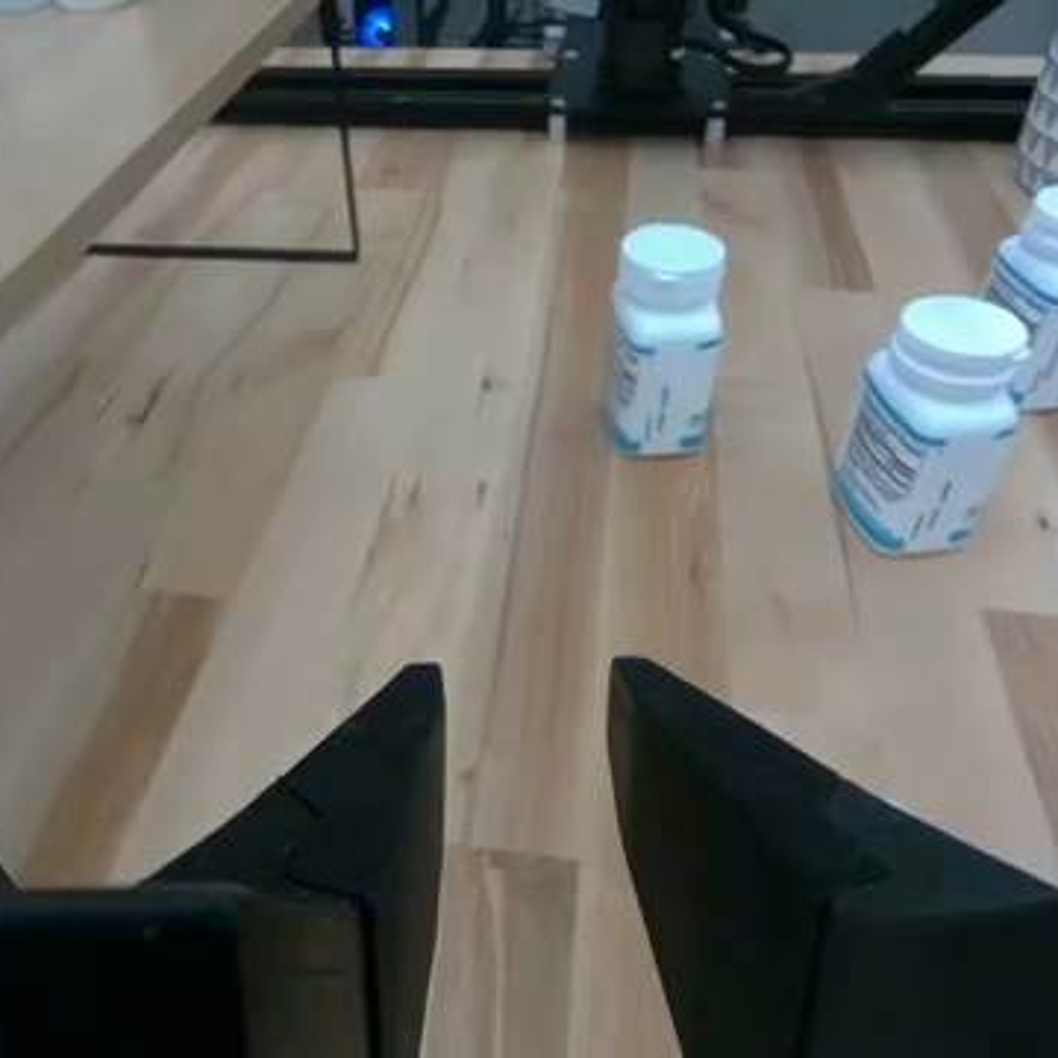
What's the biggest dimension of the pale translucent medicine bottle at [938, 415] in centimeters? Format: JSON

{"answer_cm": 9.1}

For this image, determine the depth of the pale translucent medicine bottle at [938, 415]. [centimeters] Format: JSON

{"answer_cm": 31.3}

